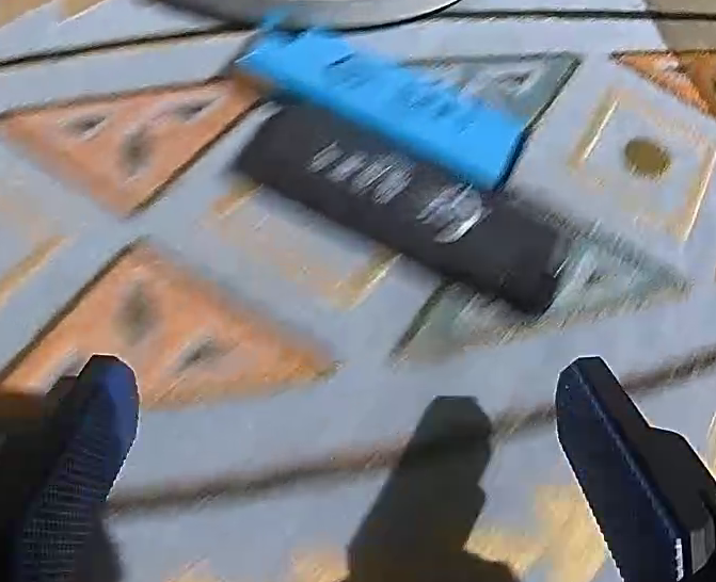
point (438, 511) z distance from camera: 13.5 cm
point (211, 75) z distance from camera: 17.6 cm
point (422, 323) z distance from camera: 15.4 cm
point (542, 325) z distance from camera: 15.7 cm
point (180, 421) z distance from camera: 13.6 cm
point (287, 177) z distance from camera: 15.6 cm
